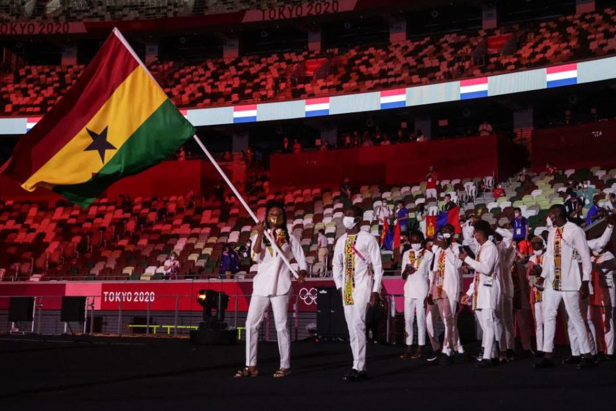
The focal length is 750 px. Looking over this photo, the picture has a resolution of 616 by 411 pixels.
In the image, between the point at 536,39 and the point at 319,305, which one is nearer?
the point at 319,305

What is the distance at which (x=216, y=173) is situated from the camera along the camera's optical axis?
105 feet

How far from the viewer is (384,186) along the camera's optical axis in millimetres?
27875

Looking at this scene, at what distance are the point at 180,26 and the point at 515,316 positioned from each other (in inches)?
1091

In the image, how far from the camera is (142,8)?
38.7 meters

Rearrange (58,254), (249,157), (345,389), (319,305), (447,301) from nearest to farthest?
(345,389) → (447,301) → (319,305) → (58,254) → (249,157)

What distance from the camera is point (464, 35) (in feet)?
106

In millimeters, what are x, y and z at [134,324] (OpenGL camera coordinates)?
(-5083, -3462, -22043)

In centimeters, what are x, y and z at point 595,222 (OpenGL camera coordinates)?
(550, -33, -1443)

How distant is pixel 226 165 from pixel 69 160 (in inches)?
901

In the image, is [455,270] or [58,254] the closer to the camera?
[455,270]

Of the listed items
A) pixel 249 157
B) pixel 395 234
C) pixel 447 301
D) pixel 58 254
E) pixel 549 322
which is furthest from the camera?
pixel 249 157

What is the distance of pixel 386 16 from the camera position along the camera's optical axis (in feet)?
113

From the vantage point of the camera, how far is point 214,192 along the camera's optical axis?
31487mm

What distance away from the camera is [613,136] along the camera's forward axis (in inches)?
993

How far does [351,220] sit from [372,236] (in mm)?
298

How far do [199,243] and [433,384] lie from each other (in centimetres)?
1919

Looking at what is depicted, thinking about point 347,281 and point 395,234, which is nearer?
point 347,281

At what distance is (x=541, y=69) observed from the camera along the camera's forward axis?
89.2 ft

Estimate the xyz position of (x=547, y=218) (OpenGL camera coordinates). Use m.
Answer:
(3.25, -0.18, -10.24)

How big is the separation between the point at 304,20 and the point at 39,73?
13603 millimetres

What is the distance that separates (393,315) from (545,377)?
26.2 feet

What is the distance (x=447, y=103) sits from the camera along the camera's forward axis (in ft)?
94.6
